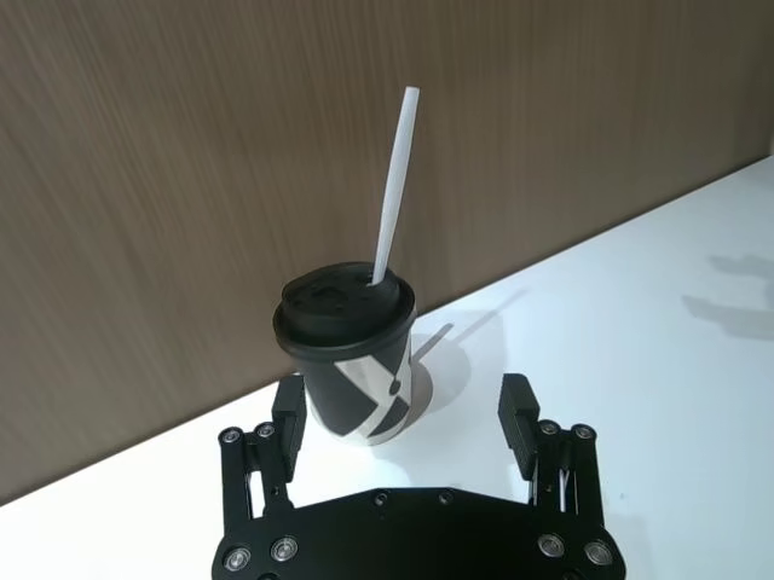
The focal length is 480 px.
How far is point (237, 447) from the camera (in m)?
0.138
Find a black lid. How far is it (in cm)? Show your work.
Position in the image: (329, 308)
Edge pixels: (275, 317), (401, 292)
Span in pixels = sqrt((401 - 275)**2 + (317 - 292)**2) = 128 px
True span ~ 7.6 cm
Distance = focal length * true span / span in pixels = 480 * 7.6 / 128 = 28.5 cm
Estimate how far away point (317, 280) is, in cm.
30.0
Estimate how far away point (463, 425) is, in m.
0.315
